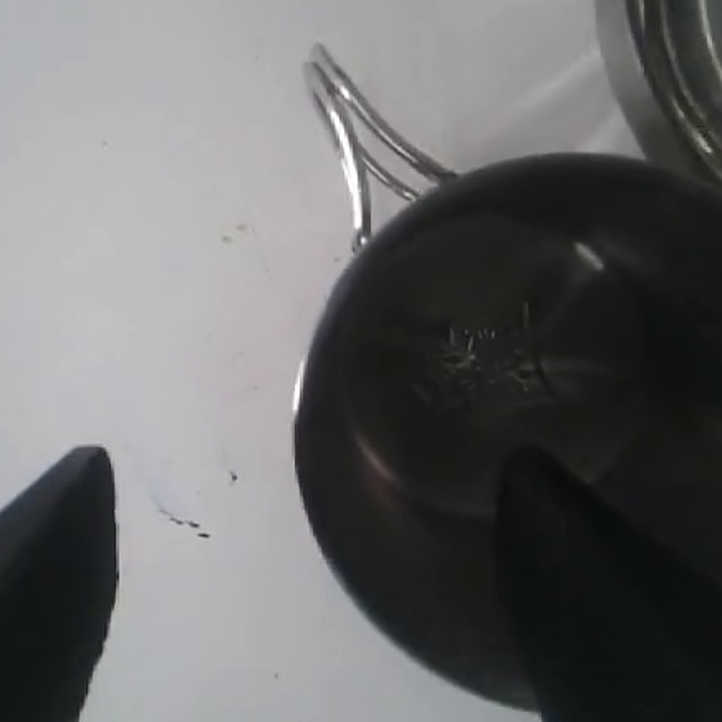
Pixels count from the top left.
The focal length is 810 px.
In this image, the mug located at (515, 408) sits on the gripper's right.
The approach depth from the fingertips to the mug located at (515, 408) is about 7.2 centimeters.
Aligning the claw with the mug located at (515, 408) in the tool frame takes 5.1 centimeters to the right and 2.4 centimeters down.
